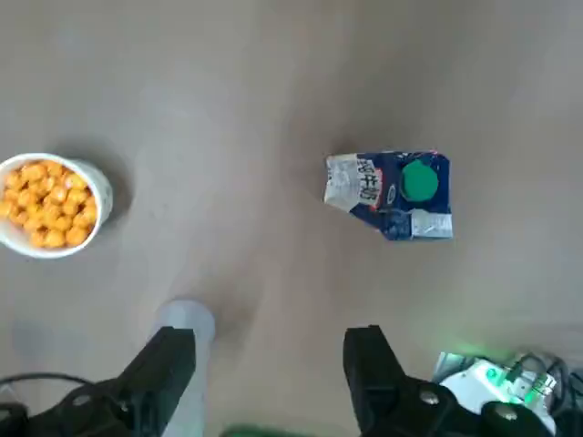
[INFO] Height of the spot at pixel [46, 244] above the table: 2.6 inches.
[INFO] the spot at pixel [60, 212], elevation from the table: 2.3 inches.
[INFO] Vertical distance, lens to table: 18.9 inches.
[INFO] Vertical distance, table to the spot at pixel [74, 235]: 2.6 inches.
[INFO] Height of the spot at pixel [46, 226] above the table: 2.4 inches.
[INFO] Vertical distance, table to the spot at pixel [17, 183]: 2.3 inches.
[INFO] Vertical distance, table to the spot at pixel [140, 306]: 0.0 inches.
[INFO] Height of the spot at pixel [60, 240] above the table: 2.6 inches.
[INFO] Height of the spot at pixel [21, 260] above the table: 0.0 inches.
